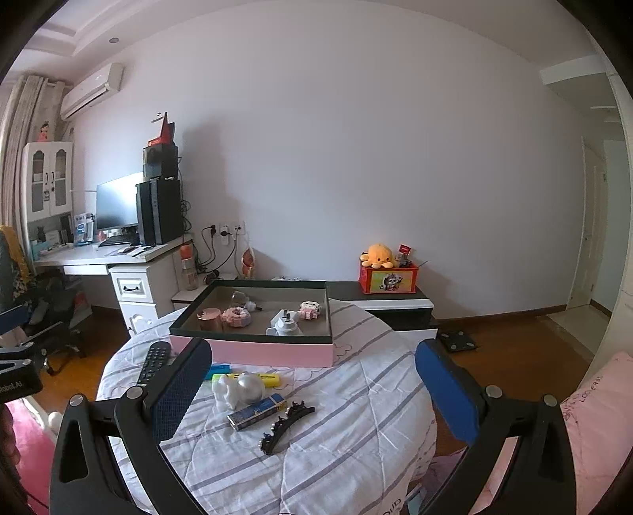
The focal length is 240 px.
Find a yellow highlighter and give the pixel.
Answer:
[265,379]

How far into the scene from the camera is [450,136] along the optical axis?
1251 millimetres

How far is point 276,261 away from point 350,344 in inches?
45.42

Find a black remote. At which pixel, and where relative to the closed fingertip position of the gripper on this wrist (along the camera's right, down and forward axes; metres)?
(154, 361), offset (-0.261, 0.114, 0.196)

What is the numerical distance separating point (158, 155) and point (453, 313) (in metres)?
2.253

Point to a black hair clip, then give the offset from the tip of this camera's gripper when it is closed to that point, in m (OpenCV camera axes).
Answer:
[286, 426], offset (-0.031, 0.148, 0.119)

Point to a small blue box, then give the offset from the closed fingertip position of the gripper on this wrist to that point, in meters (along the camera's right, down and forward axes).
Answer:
(257, 410), offset (-0.068, 0.137, 0.136)

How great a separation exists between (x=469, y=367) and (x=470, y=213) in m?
1.035

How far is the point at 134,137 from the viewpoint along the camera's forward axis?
1247 mm

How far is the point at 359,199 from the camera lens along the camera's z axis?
140.1cm

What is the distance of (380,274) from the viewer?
4.342 ft

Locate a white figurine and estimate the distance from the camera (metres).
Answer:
[237, 389], 0.270 metres

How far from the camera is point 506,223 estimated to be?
4.633 feet

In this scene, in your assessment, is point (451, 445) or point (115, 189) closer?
point (451, 445)

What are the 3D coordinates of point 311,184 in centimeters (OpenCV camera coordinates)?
(0.4, -51.1, 137.7)

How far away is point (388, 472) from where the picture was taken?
0.184 m

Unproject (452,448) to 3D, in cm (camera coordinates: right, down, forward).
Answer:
(60.9, 76.1, 70.8)

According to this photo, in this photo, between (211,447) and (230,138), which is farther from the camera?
(230,138)

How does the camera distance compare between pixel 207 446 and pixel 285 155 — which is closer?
pixel 207 446

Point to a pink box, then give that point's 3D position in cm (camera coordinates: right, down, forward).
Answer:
[253,351], at (-8.9, 12.3, 35.8)

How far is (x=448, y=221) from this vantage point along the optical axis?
4.686 feet

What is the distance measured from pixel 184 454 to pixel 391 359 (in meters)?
0.338

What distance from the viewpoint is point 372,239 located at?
4.839ft
